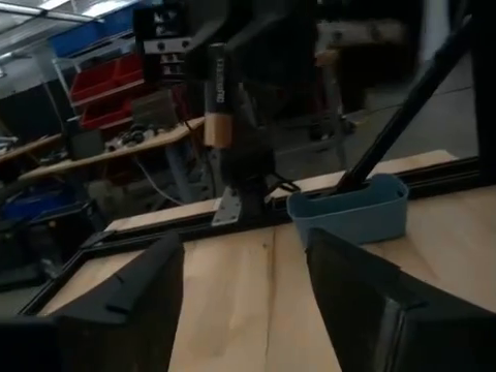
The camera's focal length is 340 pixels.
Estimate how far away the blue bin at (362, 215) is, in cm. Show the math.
Physical size ≈ 14.0 cm
Opposite edges: (295, 224), (406, 202)
Apparent size = sqrt((406 - 295)^2 + (224 - 202)^2) = 113 px
Depth = focal length * physical size / apparent size = 340 * 14.0 / 113 = 42.1 cm
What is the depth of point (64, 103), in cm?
380.2
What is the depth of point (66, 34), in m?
3.46
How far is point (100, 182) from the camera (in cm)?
380.7
